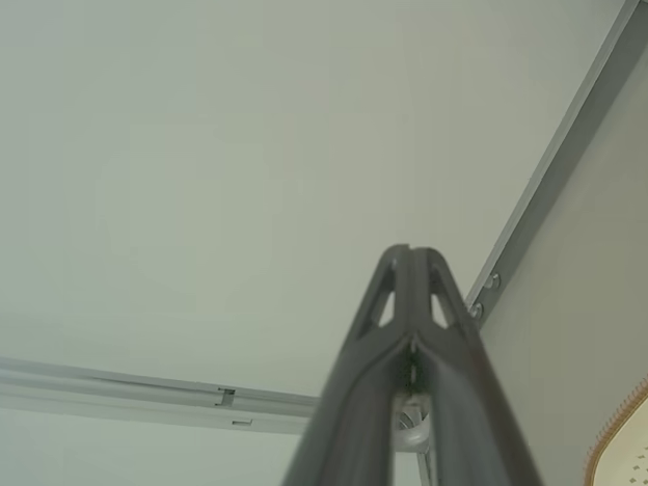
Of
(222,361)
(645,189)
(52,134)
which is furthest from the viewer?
(222,361)

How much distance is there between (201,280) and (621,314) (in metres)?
0.701

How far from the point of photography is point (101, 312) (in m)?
1.008

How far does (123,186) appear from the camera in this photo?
2.799 ft

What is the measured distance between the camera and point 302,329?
3.428 feet

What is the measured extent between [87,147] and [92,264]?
227 mm

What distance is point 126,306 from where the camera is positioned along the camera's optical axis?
1003 millimetres

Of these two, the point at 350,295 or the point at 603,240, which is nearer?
the point at 603,240

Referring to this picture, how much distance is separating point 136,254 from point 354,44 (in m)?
0.521

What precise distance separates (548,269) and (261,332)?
566 millimetres

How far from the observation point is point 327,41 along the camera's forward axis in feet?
2.337

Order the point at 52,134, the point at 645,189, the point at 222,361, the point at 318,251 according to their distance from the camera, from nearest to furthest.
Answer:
the point at 645,189
the point at 52,134
the point at 318,251
the point at 222,361

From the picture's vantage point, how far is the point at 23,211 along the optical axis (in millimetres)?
876

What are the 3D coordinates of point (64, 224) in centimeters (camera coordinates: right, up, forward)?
(-42.0, 3.1, 89.2)

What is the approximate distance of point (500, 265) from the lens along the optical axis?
3.404ft

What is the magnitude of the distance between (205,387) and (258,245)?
0.393 m

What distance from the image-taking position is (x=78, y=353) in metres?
1.071

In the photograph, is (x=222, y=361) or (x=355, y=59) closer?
(x=355, y=59)

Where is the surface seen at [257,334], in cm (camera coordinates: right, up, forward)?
(-12.9, -18.2, 105.0)

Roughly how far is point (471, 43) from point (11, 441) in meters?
1.006

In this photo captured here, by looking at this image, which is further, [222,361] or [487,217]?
[222,361]

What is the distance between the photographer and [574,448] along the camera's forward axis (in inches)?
28.12

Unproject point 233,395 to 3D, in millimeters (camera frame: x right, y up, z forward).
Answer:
(-189, -324, 1137)
